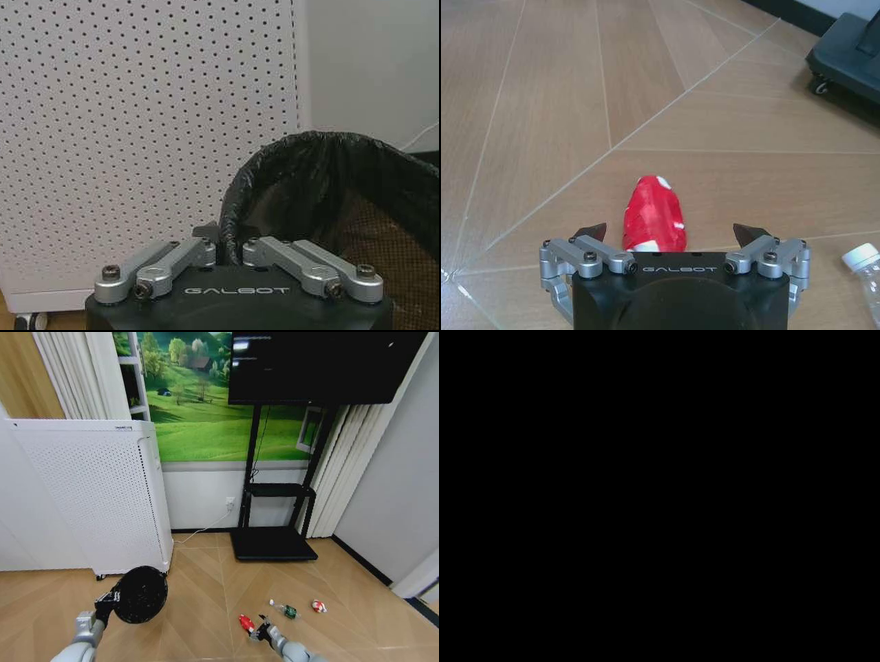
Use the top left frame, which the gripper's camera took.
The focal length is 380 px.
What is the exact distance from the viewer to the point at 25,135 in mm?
553

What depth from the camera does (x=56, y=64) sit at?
510mm

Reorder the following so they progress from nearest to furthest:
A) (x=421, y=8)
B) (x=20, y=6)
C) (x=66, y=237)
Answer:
(x=20, y=6), (x=66, y=237), (x=421, y=8)

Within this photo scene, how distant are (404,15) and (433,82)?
0.663 feet

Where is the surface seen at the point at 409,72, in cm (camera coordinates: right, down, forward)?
(51.3, -24.9, 103.2)

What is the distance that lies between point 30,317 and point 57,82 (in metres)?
0.442

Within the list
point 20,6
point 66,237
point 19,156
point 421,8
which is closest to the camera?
point 20,6

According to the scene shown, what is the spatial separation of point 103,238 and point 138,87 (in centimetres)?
25.9

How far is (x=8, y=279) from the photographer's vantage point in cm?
66.0

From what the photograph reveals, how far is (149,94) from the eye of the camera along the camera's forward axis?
1.716ft

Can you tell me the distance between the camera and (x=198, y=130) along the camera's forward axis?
542 mm

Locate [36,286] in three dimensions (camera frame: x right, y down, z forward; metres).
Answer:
(-0.322, 0.214, 0.664)

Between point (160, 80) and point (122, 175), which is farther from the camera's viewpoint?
point (122, 175)

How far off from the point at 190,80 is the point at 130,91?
0.281 ft

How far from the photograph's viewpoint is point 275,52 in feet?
1.635

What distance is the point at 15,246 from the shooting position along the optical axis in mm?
632

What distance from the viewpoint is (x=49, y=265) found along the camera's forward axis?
644mm

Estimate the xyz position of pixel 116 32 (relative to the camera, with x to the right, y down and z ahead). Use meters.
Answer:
(-0.137, -0.176, 0.491)

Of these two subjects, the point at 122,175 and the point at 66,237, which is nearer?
the point at 122,175

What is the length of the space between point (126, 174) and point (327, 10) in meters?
0.715

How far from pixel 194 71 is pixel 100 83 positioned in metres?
0.134

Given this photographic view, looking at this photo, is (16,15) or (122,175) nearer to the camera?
(16,15)

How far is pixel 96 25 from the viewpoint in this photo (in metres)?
0.491
